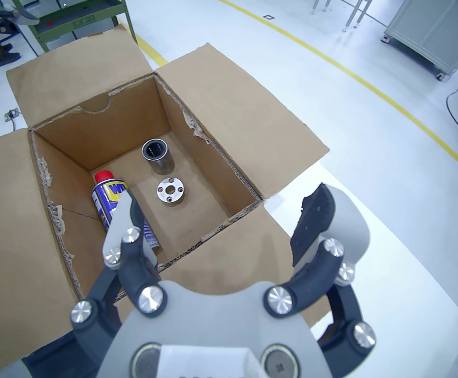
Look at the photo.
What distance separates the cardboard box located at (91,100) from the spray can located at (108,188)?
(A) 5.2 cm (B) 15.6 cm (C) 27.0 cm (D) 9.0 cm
B
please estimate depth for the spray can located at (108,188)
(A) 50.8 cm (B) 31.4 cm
B
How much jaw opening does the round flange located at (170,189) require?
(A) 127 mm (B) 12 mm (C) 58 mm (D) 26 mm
C
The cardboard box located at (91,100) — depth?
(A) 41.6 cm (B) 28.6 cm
B
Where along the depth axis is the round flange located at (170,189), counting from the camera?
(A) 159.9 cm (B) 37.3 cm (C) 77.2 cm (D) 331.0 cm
B
